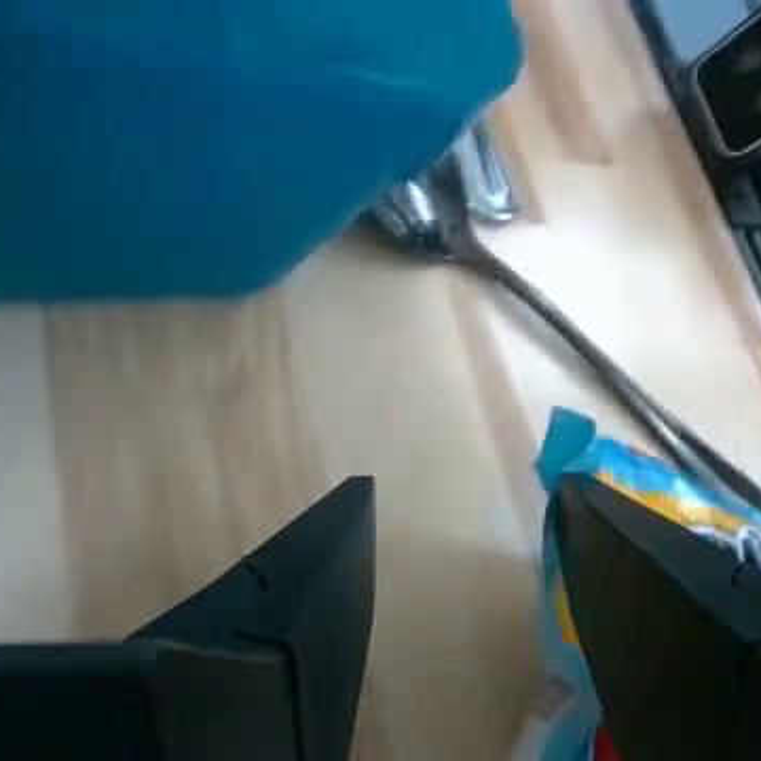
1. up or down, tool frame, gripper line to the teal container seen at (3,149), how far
Target offset 5.4 centimetres up.
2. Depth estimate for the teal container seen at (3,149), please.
The camera is 7.6 centimetres from the teal container seen at (3,149).
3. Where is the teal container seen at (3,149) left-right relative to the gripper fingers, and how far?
Roughly 5.6 centimetres to the left.
